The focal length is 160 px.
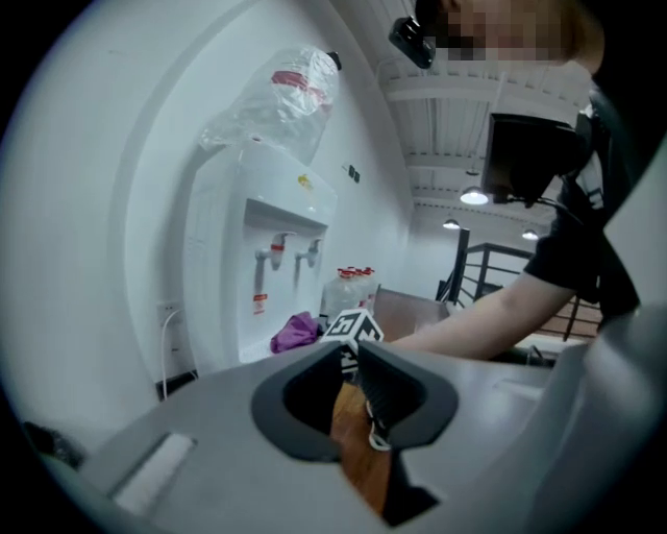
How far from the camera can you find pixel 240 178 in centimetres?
18.8

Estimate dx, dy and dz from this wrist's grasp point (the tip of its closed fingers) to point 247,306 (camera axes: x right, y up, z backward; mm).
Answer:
(-181, -24, -159)

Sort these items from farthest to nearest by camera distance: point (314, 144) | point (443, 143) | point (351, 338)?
point (443, 143) → point (314, 144) → point (351, 338)

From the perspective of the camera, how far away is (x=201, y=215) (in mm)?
244

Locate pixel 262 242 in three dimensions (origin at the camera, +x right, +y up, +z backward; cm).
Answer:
(-14.4, 4.3, -27.7)

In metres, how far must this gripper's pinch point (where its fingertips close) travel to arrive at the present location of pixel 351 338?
0.094

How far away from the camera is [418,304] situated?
92.12 inches

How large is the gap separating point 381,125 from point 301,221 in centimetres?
243.0

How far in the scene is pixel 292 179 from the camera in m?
0.267

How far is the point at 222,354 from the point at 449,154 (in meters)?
4.227

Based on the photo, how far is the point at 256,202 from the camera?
22.1 centimetres

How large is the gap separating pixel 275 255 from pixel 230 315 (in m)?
0.125

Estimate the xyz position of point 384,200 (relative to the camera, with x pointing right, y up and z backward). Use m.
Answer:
(0.679, 0.966, -2.211)

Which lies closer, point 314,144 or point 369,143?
point 314,144

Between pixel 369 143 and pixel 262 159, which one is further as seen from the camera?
pixel 369 143

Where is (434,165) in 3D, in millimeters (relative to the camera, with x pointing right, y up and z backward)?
(2081, 2183, -2784)

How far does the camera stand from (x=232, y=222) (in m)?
0.200

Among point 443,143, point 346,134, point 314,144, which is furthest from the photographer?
point 443,143

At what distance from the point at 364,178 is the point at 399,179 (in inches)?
74.89

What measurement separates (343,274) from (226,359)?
985mm

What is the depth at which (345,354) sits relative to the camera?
0.198 meters

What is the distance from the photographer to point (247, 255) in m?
0.254

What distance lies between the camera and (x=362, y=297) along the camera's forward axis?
1.308 metres

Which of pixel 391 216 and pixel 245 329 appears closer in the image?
pixel 245 329

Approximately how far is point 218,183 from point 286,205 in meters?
0.126

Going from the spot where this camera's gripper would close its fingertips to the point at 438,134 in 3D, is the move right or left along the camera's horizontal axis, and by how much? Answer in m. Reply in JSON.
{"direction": "right", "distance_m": 1.794}

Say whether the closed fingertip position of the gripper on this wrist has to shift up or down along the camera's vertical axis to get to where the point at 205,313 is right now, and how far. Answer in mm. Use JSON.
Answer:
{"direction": "down", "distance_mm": 38}
